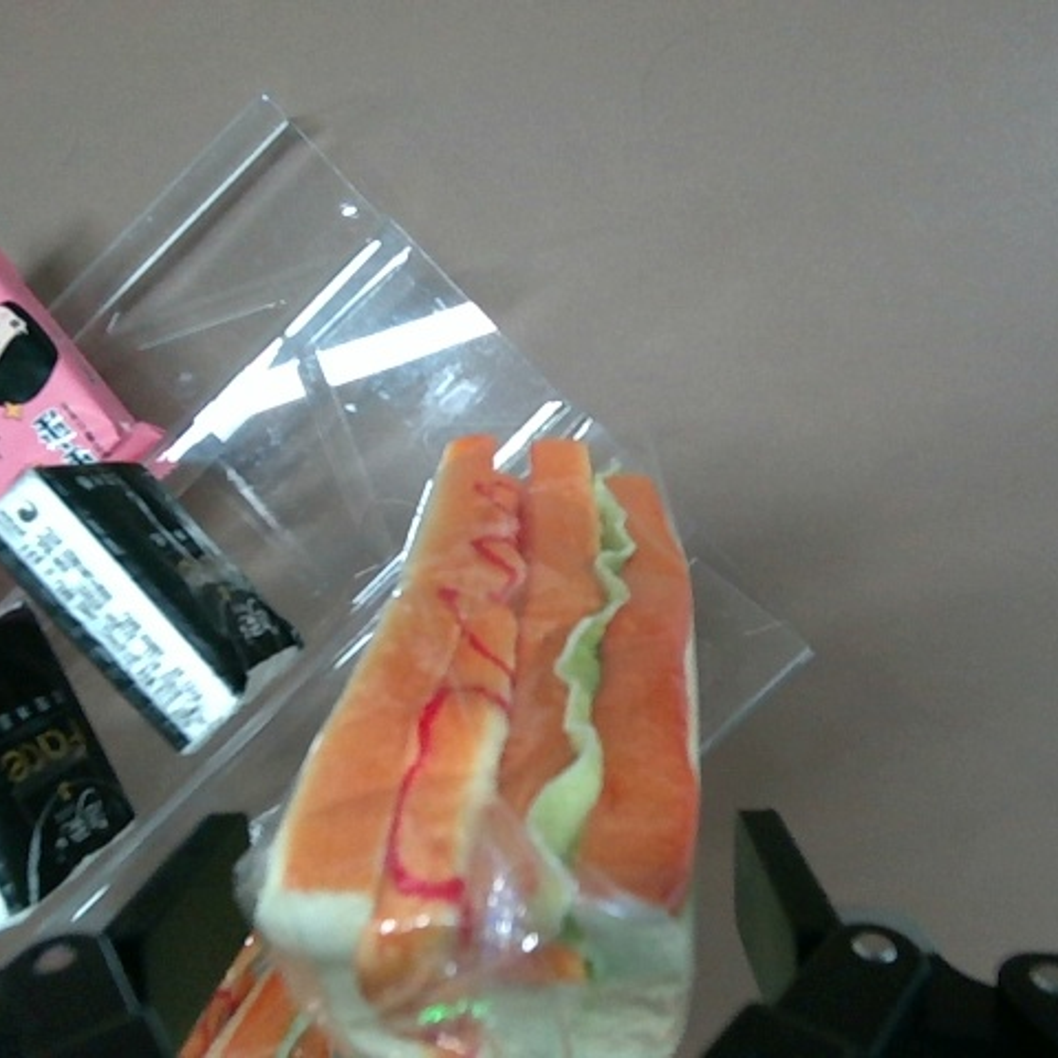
Question: What's the physical length of the small black packet at 95,538 in inches? Round it. Leave out the unit.
Answer: 3

